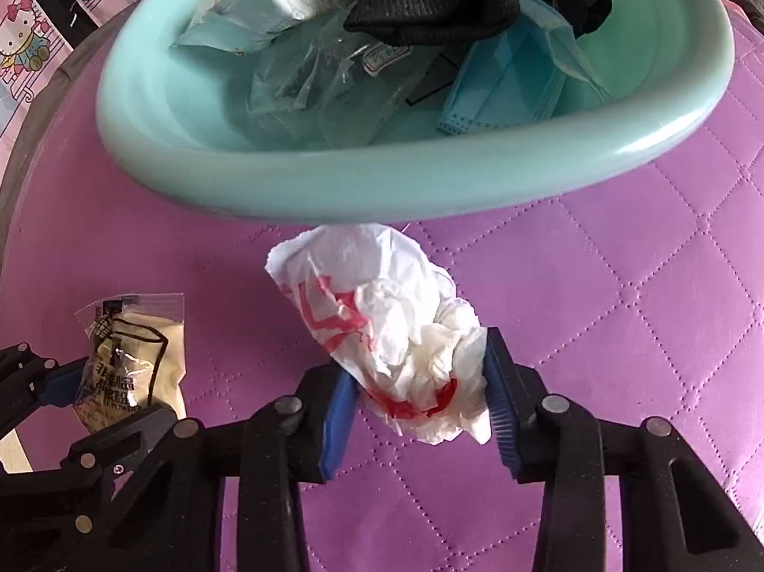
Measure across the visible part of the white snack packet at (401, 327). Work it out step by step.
Real size ≈ 3.9 cm
Edges: (347, 370), (454, 286)
Size in pixels = √((454 - 347)² + (370 - 286)²) = 136 px
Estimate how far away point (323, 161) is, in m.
0.061
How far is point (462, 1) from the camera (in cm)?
9.7
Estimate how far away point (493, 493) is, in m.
0.112
